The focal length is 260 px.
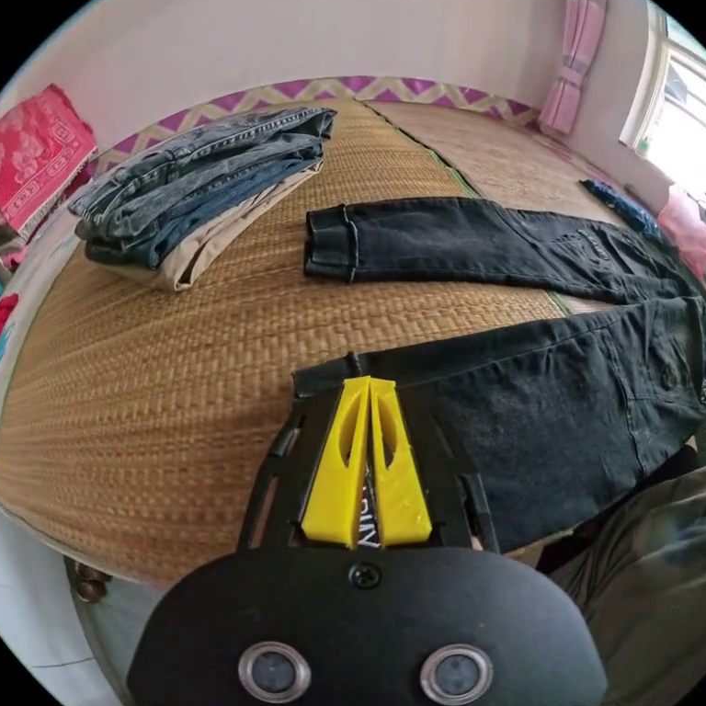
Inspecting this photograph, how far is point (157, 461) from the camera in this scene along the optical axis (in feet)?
0.597

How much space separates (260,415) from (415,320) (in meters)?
0.178

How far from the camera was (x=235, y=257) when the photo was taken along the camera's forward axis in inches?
12.49

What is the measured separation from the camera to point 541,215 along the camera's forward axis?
0.421 meters

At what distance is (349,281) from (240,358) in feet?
0.475

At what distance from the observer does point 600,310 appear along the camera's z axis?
287mm

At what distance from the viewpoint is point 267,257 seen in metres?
0.313

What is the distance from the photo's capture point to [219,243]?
1.042 ft

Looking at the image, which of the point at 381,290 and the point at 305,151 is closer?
the point at 381,290

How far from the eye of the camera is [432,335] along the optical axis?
0.256 metres

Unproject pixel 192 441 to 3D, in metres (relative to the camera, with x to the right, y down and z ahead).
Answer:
(-0.141, 0.073, 0.193)

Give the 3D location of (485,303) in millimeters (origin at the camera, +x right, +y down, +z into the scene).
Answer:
(158, -62, 283)

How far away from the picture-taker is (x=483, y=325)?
0.265 metres

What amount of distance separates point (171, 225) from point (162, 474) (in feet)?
0.900

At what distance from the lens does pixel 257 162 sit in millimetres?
323

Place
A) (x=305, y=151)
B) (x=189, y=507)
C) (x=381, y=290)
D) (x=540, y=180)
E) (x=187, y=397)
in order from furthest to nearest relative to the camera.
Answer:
(x=540, y=180) > (x=305, y=151) > (x=381, y=290) > (x=187, y=397) > (x=189, y=507)

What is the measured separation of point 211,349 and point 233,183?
0.249 metres

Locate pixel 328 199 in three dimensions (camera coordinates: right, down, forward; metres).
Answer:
(-0.044, -0.260, 0.401)

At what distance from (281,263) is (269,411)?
187mm

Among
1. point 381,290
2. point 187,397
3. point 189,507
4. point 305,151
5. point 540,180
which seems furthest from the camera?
point 540,180

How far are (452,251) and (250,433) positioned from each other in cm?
32.3
